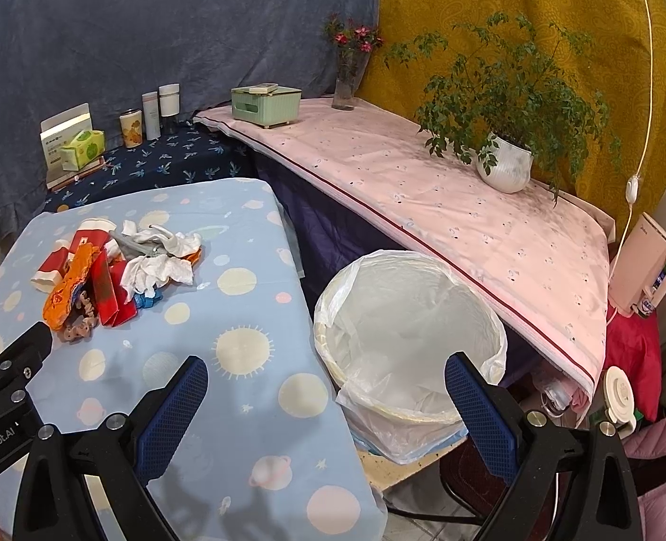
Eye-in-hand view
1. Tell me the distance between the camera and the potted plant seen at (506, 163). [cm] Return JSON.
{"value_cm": 60.6}
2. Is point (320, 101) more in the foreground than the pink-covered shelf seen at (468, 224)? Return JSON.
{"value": false}
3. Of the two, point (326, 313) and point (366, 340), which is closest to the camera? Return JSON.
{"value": "point (326, 313)"}
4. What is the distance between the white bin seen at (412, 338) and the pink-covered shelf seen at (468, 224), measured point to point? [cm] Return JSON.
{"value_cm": 23.5}
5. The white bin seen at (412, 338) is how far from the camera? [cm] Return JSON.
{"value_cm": 49.5}
